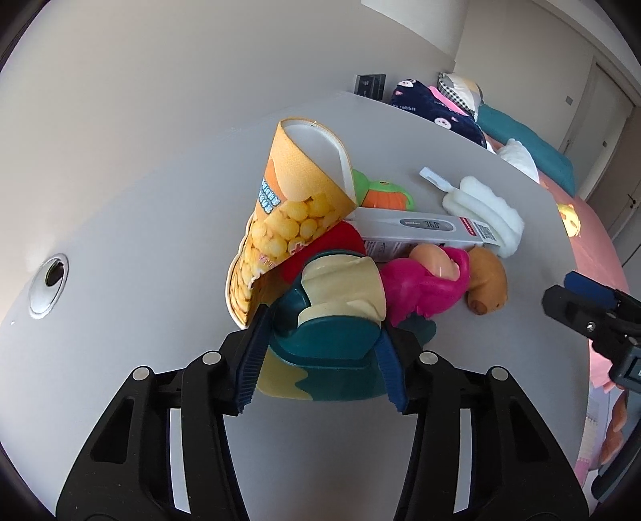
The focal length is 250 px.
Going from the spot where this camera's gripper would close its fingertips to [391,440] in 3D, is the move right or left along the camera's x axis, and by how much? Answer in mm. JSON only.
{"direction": "right", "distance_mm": 34}

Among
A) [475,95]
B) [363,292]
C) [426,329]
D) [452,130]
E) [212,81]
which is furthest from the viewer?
[475,95]

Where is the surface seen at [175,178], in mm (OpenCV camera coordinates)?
(-139, -74, 197)

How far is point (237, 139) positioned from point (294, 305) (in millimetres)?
233

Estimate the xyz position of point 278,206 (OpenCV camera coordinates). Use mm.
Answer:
(-15, -18, 85)

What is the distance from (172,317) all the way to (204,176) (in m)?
0.14

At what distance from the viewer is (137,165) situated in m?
0.18

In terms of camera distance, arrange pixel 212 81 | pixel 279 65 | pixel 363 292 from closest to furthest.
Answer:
pixel 363 292, pixel 212 81, pixel 279 65

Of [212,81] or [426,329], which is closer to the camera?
[426,329]

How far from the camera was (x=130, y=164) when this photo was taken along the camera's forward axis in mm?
177

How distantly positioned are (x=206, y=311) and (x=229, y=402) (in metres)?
0.07

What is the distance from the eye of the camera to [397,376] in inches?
2.84

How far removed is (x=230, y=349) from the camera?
82mm

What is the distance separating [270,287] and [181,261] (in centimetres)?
7.8

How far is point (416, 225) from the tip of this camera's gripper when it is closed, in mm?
84

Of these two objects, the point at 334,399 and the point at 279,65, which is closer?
the point at 334,399

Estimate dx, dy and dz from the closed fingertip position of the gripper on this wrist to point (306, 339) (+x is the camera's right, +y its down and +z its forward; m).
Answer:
(-0.006, 0.000, -0.032)

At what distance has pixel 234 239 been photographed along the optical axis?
159 millimetres

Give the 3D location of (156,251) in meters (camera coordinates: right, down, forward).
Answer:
(-0.115, -0.004, 0.144)

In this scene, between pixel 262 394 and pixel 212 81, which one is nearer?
pixel 262 394

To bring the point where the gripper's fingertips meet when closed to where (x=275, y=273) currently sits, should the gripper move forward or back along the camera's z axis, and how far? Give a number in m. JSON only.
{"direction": "back", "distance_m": 0.027}

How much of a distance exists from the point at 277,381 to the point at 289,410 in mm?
15

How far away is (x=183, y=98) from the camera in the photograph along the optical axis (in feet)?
0.62

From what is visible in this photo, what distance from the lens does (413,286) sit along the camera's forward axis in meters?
0.11

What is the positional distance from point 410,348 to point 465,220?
126 mm

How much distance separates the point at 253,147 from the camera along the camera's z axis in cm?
24.0

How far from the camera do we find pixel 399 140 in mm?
297
